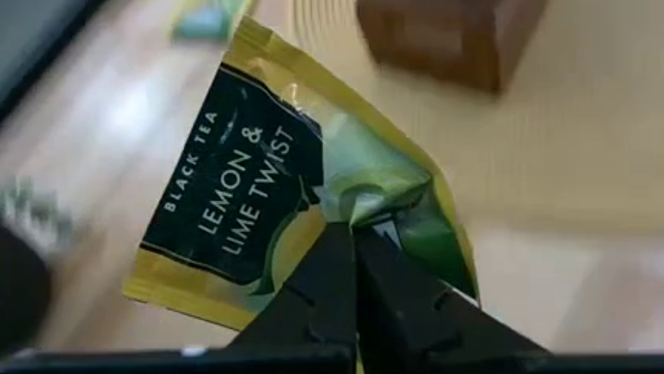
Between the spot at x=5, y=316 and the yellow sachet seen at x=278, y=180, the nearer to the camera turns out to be the yellow sachet seen at x=278, y=180.
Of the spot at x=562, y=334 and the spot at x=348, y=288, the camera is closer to the spot at x=348, y=288.
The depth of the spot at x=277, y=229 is 106mm.
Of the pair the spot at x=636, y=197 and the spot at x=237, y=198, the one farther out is the spot at x=636, y=197.
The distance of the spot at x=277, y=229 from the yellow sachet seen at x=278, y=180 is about 10mm.
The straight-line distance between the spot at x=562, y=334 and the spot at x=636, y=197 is 72mm.
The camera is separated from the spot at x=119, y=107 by 356mm.
